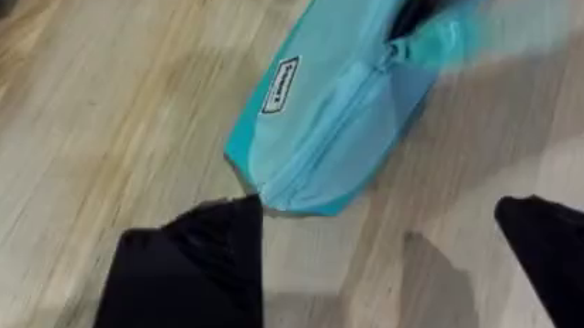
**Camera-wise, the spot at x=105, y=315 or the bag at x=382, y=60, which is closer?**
The spot at x=105, y=315.

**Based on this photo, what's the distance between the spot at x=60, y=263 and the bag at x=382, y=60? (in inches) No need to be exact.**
8 in.

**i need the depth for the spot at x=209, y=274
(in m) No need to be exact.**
0.13 m.

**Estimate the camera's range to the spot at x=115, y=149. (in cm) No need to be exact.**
30 cm.

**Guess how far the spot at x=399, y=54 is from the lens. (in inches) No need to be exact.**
9 in.

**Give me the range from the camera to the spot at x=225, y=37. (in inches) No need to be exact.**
13 in.

